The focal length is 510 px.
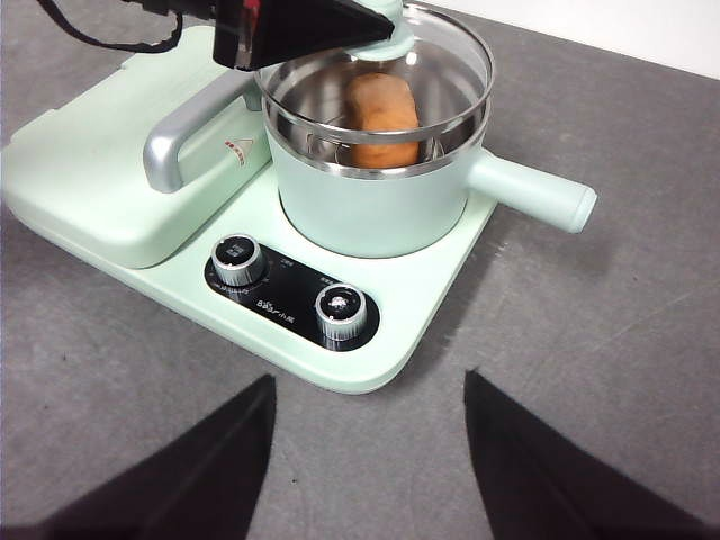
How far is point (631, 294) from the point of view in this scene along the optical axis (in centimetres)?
42.5

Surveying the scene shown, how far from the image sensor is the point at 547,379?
37.8 centimetres

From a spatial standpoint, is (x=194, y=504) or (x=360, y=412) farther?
(x=360, y=412)

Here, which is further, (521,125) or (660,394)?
(521,125)

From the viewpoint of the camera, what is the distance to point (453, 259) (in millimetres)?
376

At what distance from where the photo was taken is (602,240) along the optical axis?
1.512 feet

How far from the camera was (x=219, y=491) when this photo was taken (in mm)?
87

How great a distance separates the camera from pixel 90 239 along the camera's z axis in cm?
35.8

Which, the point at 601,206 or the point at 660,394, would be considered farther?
the point at 601,206

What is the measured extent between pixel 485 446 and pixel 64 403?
14.18 inches

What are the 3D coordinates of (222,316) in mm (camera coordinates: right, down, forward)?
(-99, 33, 343)

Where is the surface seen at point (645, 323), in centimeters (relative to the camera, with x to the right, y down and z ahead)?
(22.1, 4.4, 40.8)

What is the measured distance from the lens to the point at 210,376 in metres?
0.377

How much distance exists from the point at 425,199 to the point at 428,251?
55mm

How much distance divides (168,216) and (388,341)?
17.8 cm

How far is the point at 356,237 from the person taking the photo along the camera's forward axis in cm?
35.9

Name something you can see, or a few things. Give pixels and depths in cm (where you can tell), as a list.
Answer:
- orange-brown potato [380,116]: 34.5 cm
- lid [449,57]
- steamer [371,191]: 32.0 cm

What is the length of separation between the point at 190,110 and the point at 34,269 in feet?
0.684
